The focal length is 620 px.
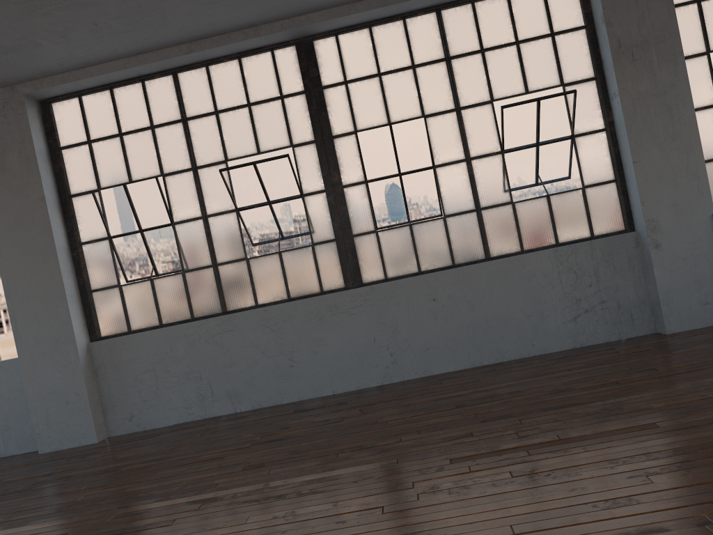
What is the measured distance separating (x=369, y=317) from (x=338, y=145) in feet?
5.13

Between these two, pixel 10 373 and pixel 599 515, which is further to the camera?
pixel 10 373

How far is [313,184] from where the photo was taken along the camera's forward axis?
5555 millimetres

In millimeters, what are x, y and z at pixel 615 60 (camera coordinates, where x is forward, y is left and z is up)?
(5076, -2127, 1845)

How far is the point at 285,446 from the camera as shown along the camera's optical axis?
405 centimetres

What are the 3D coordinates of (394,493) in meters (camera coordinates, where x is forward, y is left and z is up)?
(2.81, -0.17, -0.95)

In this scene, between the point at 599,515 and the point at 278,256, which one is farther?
the point at 278,256

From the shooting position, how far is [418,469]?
3.07 m

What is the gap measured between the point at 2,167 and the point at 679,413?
561cm

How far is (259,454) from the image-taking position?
3.98 metres

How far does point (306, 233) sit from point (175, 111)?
163 centimetres

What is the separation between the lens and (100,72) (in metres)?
5.40

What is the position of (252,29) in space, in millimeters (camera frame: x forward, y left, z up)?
(5290, 892, 2185)

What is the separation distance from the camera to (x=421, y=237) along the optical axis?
5496 millimetres

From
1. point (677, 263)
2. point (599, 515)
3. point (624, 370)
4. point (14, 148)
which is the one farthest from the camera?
point (14, 148)

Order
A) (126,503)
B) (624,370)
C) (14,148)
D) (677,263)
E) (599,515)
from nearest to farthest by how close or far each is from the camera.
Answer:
(599,515), (126,503), (624,370), (677,263), (14,148)

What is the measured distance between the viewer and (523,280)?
5366mm

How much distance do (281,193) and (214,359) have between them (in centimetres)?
162

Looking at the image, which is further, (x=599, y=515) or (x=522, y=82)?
(x=522, y=82)

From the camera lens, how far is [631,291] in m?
5.30

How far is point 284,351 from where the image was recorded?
18.2 ft

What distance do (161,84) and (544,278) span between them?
12.6ft

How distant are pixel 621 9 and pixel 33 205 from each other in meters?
5.29
